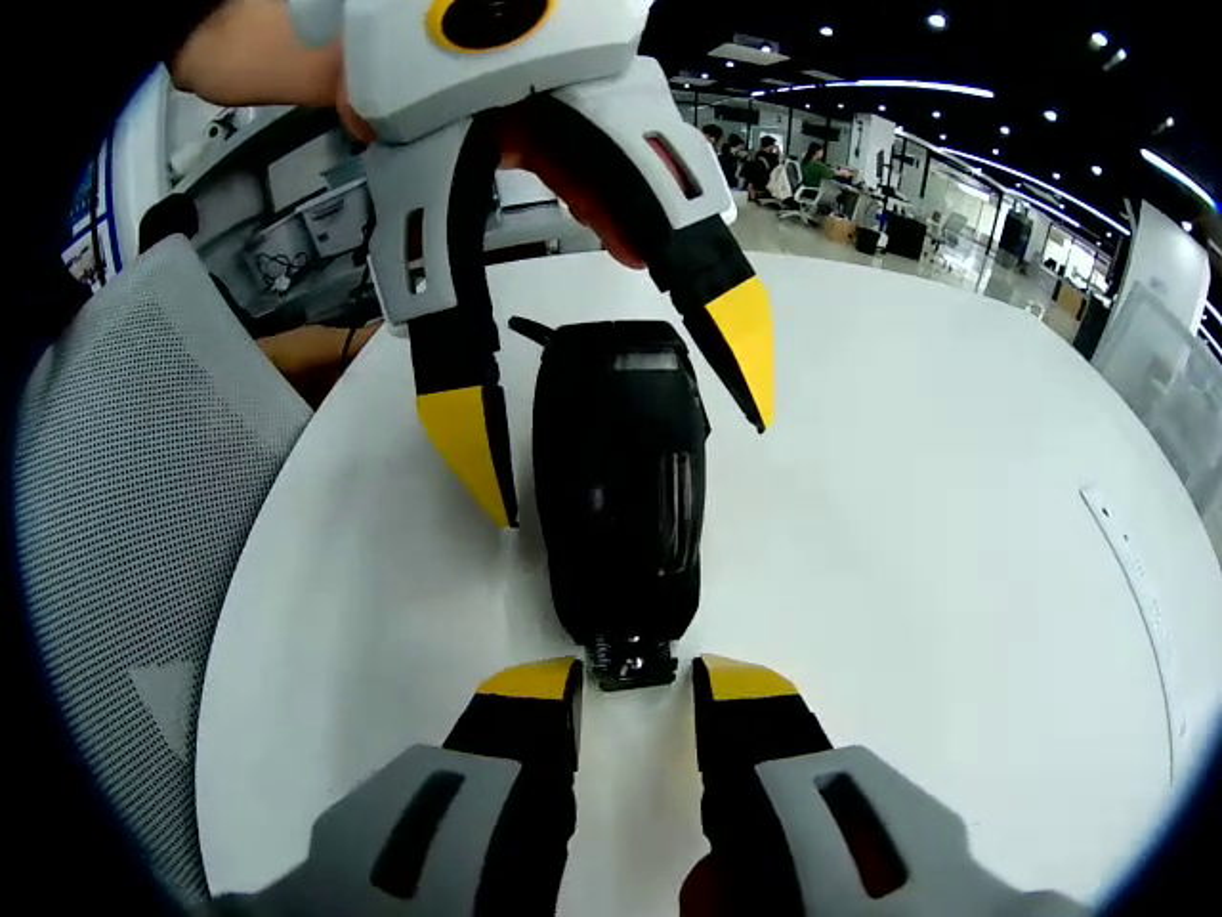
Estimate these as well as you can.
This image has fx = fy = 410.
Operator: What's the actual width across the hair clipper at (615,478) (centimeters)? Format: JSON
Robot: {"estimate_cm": 4.6}
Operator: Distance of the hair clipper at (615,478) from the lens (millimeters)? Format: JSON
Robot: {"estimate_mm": 101}
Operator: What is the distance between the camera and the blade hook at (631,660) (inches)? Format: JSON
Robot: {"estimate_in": 4.4}
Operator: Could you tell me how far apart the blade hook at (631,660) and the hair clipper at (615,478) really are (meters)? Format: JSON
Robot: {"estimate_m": 0.056}
